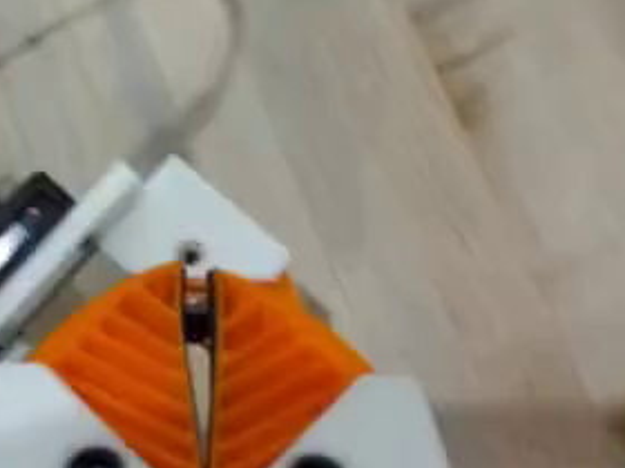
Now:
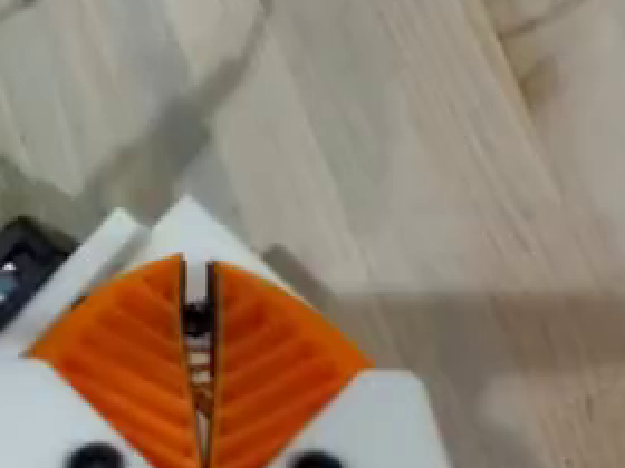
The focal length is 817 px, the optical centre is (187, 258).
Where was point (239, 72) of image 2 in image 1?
[215, 102]
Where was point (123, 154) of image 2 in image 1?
hidden
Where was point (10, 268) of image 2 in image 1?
[32, 211]
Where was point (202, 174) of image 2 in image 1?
hidden
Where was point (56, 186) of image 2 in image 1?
hidden
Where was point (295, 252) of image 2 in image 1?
hidden
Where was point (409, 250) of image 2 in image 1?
[367, 253]
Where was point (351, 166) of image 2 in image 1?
[315, 181]
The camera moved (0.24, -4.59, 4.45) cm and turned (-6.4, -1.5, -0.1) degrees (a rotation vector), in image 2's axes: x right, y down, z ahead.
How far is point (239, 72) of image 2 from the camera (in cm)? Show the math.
Same point in image 1: (215, 102)
Lens distortion: small
Without the rotation = (215, 102) rotated by (6.4, 1.5, 0.1) degrees = (238, 5)
Disparity in y = 5 − 72 = -67 px
Pixels from centre = 5 − 258 = -253 px
Depth = (focal length × move down − pixels from centre × move ahead) / disparity = (817 × (-4.59) − (-253) × 4.45) / (-67) = (-3750.03 − (-1125.85)) / (-67) = -2624.18 / (-67) = 39.2 cm
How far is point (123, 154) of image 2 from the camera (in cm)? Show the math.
Same point in image 1: hidden, so can't triangulate
Depth by eye ≈ 40.6 cm
